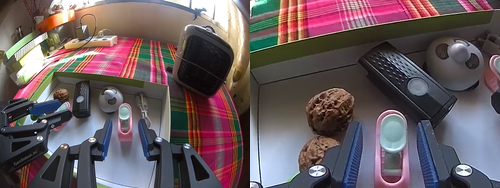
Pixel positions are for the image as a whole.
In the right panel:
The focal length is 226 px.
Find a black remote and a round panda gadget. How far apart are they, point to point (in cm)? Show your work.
Black remote: at (407, 81), depth ~ 13.9 cm
Round panda gadget: at (454, 63), depth ~ 15.6 cm
Gap across the image ~ 3.8 cm
Depth gap = 15.6 - 13.9 = 1.7 cm
Distance = sqrt(gap across the image**2 + depth gap**2) = sqrt(3.8**2 + 1.7**2) = 4.2 cm
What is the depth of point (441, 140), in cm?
13.9
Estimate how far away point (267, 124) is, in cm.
13.7
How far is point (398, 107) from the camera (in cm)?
14.0
